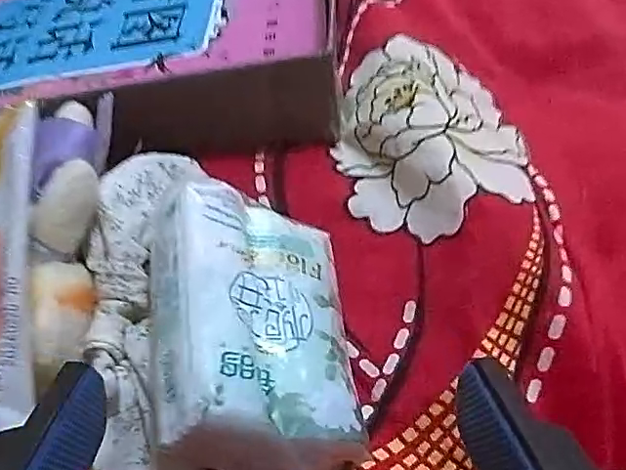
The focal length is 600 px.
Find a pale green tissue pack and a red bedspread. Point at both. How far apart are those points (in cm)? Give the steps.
Pale green tissue pack: pixel (251, 376), depth ≈ 13.0 cm
Red bedspread: pixel (571, 178), depth ≈ 20.6 cm
Gap across the image ≈ 12.4 cm
Depth gap = 20.6 - 13.0 = 7.6 cm
Straight-line distance = √(gap across the image² + depth gap²) = √(12.4² + 7.6²) = 14.5 cm
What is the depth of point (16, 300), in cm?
13.6
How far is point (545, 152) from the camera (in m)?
0.22
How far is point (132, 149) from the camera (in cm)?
23.4
